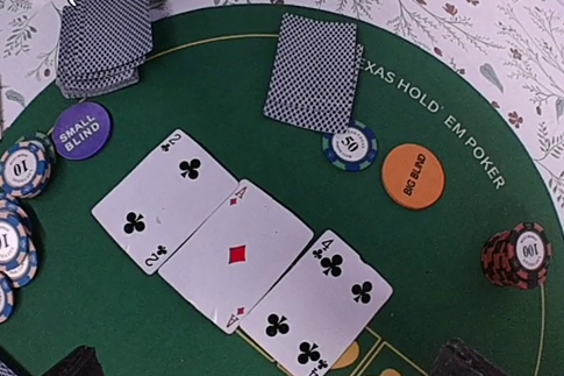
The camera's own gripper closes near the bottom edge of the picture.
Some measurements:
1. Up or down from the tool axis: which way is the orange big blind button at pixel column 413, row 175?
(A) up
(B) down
B
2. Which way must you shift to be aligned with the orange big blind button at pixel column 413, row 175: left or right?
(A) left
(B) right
B
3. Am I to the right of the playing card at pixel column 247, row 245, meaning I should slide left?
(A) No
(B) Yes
B
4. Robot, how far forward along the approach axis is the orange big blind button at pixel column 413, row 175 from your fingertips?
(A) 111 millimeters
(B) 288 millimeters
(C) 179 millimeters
C
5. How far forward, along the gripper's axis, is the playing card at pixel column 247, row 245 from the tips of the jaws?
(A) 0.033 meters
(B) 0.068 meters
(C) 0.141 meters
C
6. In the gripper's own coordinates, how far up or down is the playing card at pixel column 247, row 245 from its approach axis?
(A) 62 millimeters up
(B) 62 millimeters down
B
